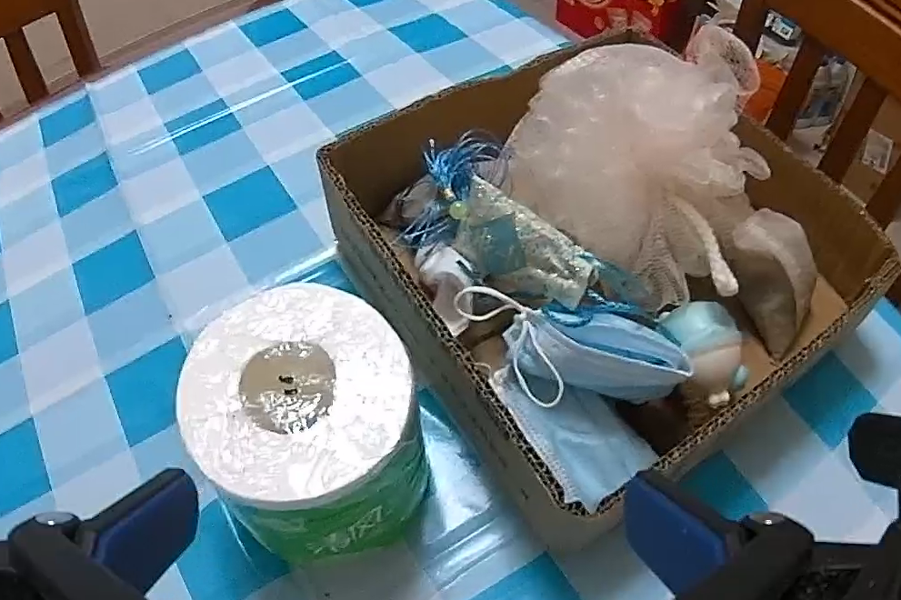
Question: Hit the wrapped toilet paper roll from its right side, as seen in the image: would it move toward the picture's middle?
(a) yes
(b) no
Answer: b

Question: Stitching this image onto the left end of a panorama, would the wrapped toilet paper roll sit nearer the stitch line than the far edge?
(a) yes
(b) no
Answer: b

